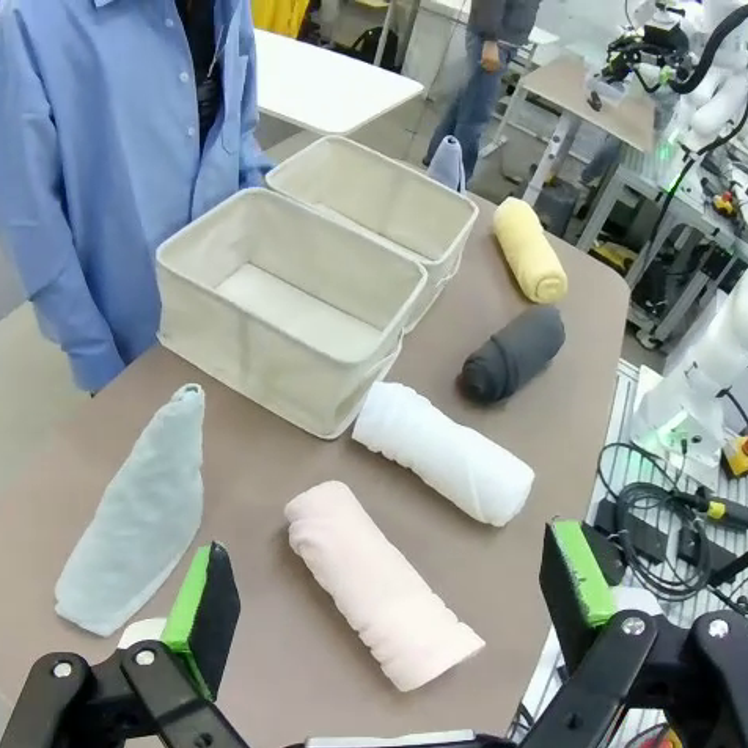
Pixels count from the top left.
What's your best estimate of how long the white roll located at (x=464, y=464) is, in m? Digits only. 0.212
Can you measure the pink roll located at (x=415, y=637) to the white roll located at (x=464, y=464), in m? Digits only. 0.205
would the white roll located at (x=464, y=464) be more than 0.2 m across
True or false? false
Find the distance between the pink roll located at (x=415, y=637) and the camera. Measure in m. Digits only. 0.476
